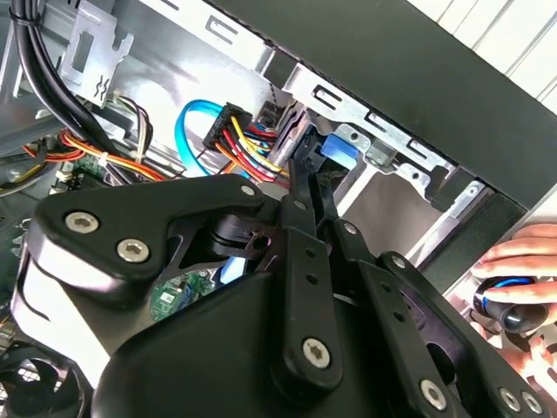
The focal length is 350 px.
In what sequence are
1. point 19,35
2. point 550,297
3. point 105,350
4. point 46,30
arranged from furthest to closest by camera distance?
1. point 550,297
2. point 46,30
3. point 19,35
4. point 105,350

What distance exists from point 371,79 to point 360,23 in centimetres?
2.0

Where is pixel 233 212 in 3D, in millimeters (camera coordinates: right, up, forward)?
(-14, -2, 108)

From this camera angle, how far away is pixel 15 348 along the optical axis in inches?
13.28

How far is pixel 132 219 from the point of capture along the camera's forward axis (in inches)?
3.09

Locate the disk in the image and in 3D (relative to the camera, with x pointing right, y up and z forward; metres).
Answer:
(337, 154), at (0.027, 0.024, 0.155)

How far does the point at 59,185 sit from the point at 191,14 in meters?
0.250

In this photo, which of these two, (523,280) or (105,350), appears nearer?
(105,350)

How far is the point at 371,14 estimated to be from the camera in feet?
0.394

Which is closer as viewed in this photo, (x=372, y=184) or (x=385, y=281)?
(x=385, y=281)

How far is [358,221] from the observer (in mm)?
296

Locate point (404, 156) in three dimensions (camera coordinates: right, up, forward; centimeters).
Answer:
(5.9, 2.4, 15.9)

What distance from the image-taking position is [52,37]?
272 millimetres

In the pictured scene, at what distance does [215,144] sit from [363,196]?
0.173 meters

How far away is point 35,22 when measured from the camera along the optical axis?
0.157 meters

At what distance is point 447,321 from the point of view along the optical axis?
0.317 ft

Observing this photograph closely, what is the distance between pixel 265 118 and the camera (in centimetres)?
27.3

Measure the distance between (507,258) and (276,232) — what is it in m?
0.332
